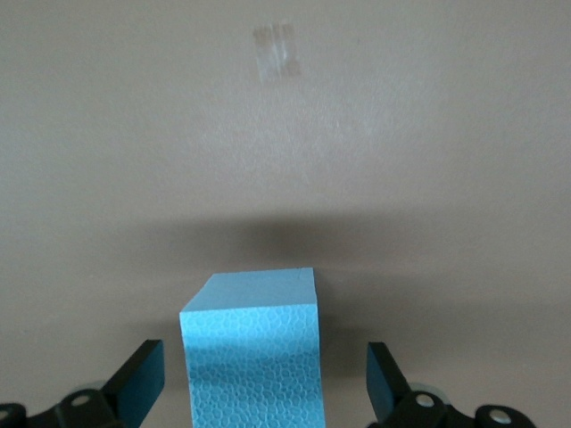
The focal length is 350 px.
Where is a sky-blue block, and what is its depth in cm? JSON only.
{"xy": [251, 325], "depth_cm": 13.8}
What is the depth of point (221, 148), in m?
0.185
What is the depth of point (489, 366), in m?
0.197
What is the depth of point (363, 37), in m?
0.177
